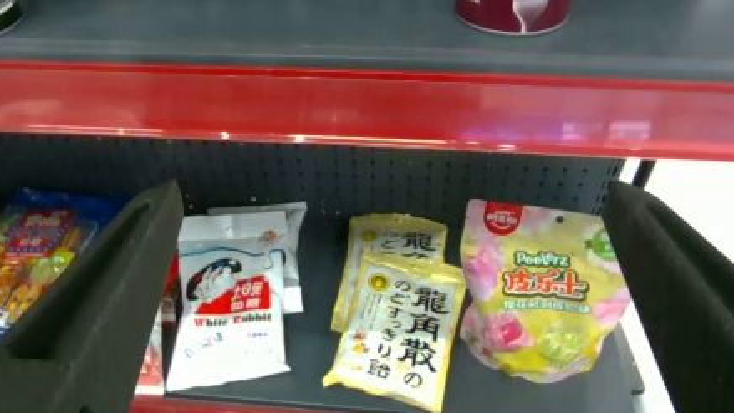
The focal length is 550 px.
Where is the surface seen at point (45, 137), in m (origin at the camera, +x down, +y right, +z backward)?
(-0.092, -0.432, -0.735)

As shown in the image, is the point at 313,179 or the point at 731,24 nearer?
the point at 731,24

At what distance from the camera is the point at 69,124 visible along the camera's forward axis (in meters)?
0.309

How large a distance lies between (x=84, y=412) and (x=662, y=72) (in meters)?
0.295

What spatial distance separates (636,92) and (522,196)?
48.7 cm

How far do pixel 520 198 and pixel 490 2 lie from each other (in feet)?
1.622

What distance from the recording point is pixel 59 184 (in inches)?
31.37

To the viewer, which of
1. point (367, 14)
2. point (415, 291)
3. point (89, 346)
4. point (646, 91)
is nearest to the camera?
point (89, 346)

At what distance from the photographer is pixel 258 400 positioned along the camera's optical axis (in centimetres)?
59.4

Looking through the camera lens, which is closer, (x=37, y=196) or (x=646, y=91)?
(x=646, y=91)

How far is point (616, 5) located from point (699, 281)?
29.0cm

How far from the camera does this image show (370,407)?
589 millimetres

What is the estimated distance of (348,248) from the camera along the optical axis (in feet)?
2.448

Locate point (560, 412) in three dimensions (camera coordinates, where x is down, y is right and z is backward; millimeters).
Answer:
(221, 208, -596)

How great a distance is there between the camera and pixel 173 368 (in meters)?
0.611

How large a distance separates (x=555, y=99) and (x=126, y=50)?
22.8cm

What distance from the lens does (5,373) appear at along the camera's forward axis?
7.2cm

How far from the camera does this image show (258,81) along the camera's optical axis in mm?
290

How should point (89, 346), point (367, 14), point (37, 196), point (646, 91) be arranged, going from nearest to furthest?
point (89, 346)
point (646, 91)
point (367, 14)
point (37, 196)

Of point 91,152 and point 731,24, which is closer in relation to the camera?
point 731,24

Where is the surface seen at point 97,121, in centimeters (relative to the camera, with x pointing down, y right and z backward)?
(-4.8, -15.1, -30.8)

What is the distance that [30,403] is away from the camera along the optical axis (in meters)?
0.068

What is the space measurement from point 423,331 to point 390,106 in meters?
0.398
